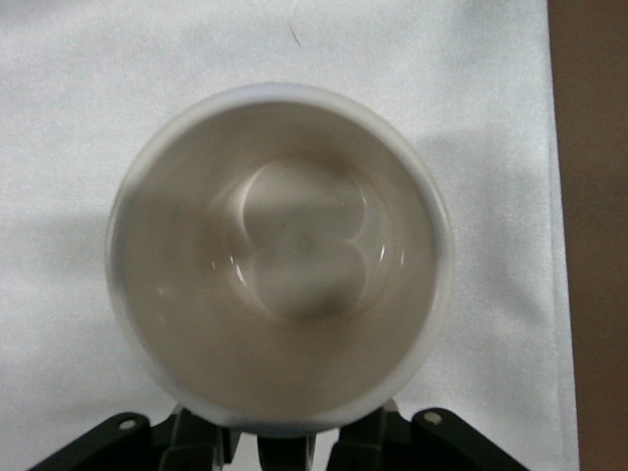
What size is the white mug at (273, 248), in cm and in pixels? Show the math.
True size ~ 9.3 cm
Opposite edges: (186, 111), (375, 408)
Size in the image = sqrt((375 - 186)**2 + (408 - 111)**2) = 352 px
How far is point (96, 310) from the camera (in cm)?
19.2
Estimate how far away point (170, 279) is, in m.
0.124
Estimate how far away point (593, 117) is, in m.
0.174
